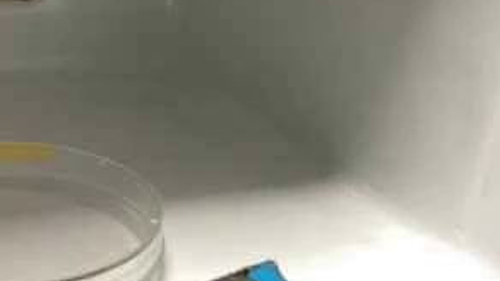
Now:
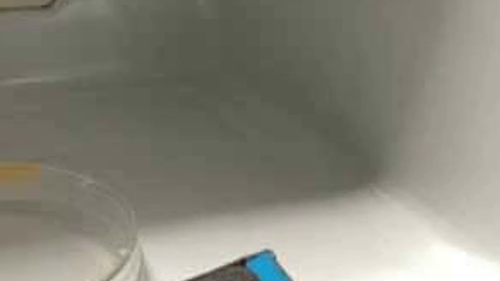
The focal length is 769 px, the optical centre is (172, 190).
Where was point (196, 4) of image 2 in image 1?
[163, 6]
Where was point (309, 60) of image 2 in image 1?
[274, 66]
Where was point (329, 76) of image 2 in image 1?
[294, 81]
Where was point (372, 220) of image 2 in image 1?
[334, 206]
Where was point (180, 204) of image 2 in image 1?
[169, 187]
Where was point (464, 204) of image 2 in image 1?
[415, 195]
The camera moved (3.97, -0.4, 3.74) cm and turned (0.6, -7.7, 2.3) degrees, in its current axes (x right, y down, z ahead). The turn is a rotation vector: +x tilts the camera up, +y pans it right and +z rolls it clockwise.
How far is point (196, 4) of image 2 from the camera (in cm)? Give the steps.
In image 1: (163, 6)
Lens distortion: small
Corrected for the turn = (163, 6) rotated by (-0.6, 7.7, -2.3) degrees = (259, 12)
Disparity in x = 259 - 196 = 63 px
Pixels from centre = 259 - 172 = 87 px
Depth = (focal length * move right - pixels from centre * move ahead) / disparity = (769 * 3.97 - 87 * 3.74) / 63 = (3052.93 - 325.38) / 63 = 2727.55 / 63 = 43.3 cm
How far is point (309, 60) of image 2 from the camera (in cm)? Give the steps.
In image 1: (274, 66)
Lens distortion: small
Corrected for the turn = (274, 66) rotated by (-0.6, 7.7, -2.3) degrees = (376, 65)
Disparity in x = 376 - 309 = 67 px
Pixels from centre = 376 - 172 = 204 px
Depth = (focal length * move right - pixels from centre * move ahead) / disparity = (769 * 3.97 - 204 * 3.74) / 67 = (3052.93 - 762.96) / 67 = 2289.97 / 67 = 34.2 cm
